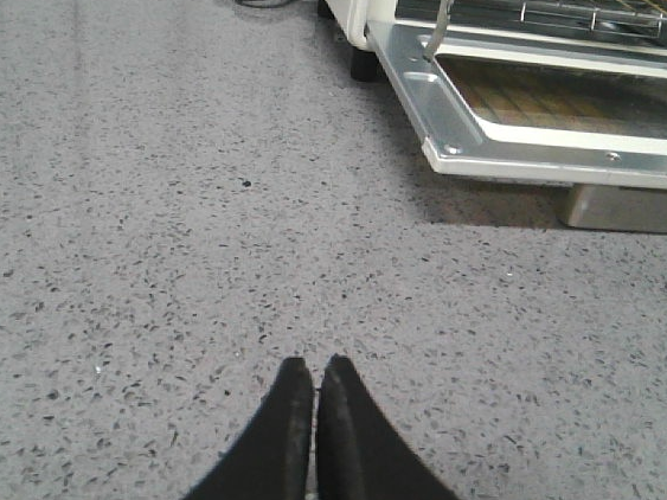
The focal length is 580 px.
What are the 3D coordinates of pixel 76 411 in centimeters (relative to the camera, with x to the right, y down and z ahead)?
(-6.9, 4.3, 15.7)

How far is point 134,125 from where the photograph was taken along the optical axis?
0.288 m

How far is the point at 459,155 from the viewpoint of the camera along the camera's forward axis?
236mm

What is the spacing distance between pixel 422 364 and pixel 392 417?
24mm

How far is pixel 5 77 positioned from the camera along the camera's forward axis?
0.309 metres

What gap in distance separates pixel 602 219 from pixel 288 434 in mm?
230

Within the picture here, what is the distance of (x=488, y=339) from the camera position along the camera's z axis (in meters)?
0.204

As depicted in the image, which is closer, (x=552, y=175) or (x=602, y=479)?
(x=602, y=479)

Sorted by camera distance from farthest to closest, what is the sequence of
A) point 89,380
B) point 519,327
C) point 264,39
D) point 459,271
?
point 264,39 → point 459,271 → point 519,327 → point 89,380

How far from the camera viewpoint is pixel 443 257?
0.783ft

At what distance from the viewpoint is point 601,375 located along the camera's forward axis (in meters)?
0.199

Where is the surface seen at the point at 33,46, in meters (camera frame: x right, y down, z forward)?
(-0.181, -0.123, 0.349)

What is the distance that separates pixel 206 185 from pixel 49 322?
96mm

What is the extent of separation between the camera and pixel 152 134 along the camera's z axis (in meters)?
0.283

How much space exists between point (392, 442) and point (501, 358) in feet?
0.411

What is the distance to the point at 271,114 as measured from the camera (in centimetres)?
32.2

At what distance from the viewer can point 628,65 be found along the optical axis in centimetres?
37.4

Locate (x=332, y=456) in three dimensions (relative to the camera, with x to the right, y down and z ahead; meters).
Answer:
(0.000, 0.030, 0.088)

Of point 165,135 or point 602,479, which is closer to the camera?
point 602,479

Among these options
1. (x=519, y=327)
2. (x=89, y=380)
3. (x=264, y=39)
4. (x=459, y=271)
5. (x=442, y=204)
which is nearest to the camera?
(x=89, y=380)

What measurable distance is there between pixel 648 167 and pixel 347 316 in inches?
6.01

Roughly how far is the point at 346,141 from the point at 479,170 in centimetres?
9.2

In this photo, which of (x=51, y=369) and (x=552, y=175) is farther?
(x=552, y=175)
